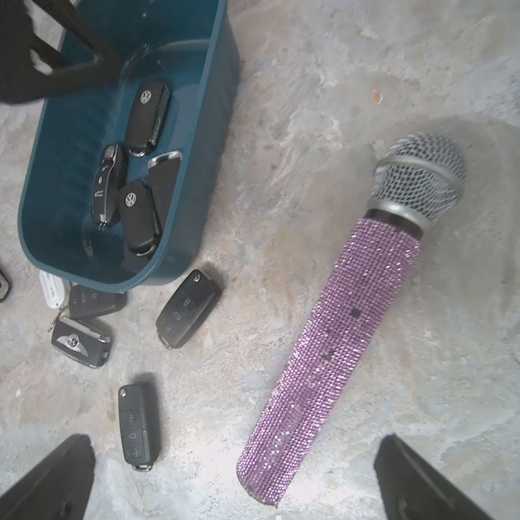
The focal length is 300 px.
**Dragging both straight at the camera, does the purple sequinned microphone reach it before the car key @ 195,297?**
yes

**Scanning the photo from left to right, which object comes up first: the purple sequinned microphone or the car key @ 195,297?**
the car key

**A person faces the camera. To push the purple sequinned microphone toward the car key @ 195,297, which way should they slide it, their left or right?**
right

